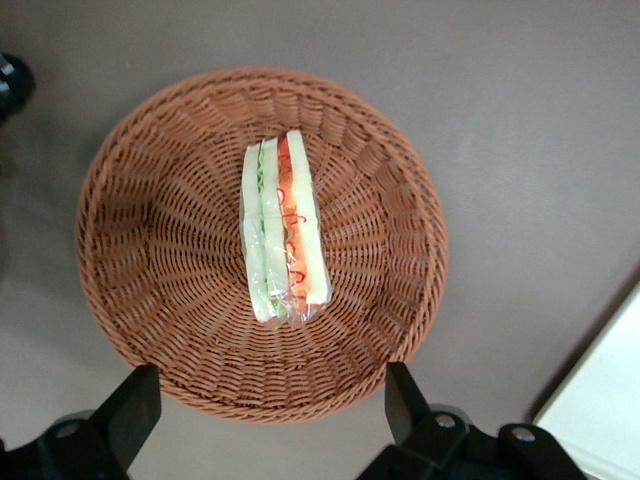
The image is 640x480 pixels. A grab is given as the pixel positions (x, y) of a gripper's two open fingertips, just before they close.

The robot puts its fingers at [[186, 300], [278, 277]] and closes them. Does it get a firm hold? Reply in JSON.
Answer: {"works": false, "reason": "finger_hits_object"}

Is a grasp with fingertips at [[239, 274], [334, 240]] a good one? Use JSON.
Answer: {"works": true}

